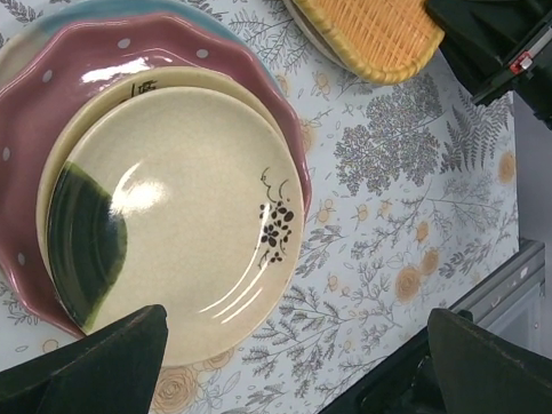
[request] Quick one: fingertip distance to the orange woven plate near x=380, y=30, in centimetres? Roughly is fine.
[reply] 28 cm
